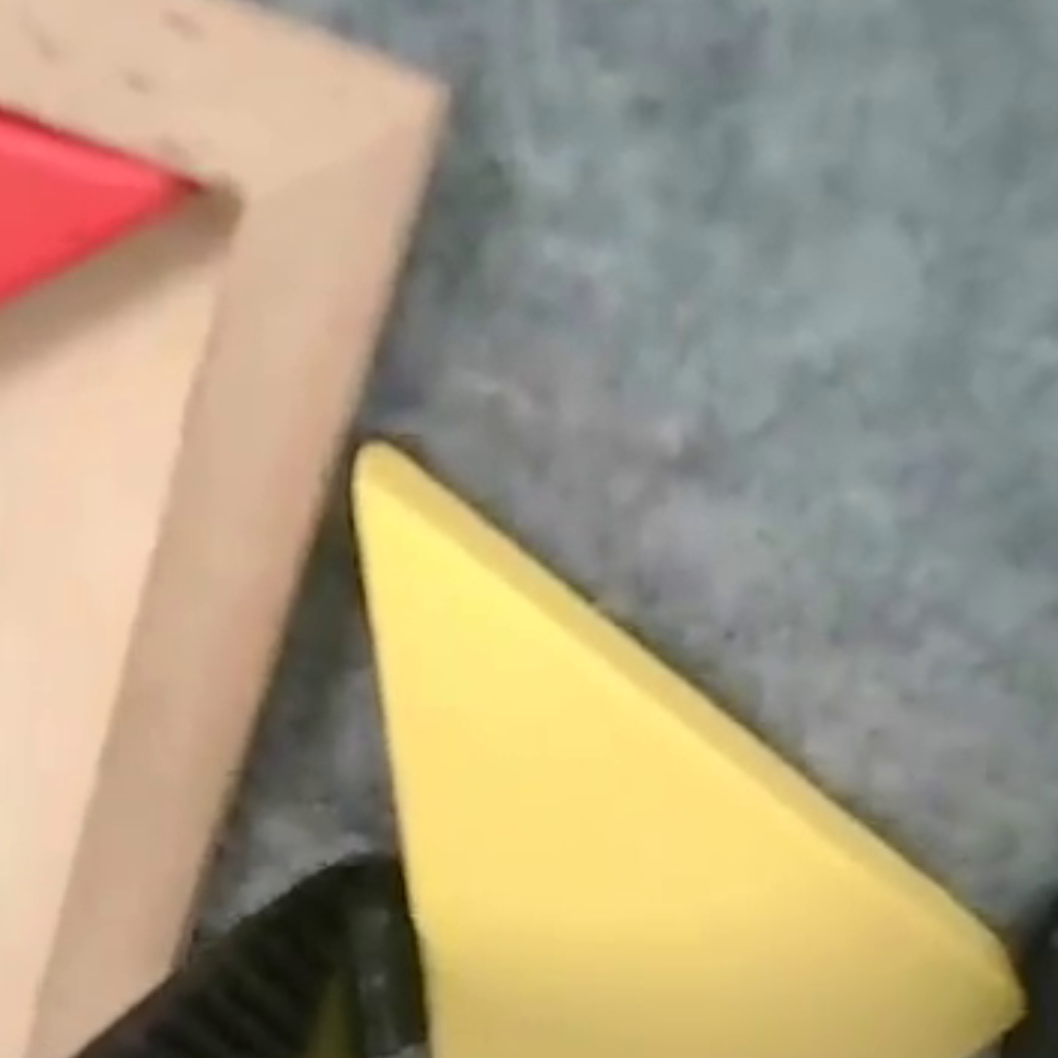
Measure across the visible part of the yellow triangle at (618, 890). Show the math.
Actual size ≈ 4.0 cm
Edge pixels: (414, 919), (892, 853)
Size in pixels = √((892 - 414)² + (919 - 853)²) = 483 px
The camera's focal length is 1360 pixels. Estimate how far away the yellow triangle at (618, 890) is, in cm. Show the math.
Depth = focal length × actual size / size in pixels = 1360 × 4.0 / 483 = 11.3 cm
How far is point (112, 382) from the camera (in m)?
0.100
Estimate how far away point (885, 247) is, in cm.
9.4
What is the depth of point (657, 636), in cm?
10.9
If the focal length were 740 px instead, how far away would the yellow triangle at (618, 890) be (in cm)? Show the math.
Depth = focal length × actual size / size in pixels = 740 × 4.0 / 483 = 6.1 cm
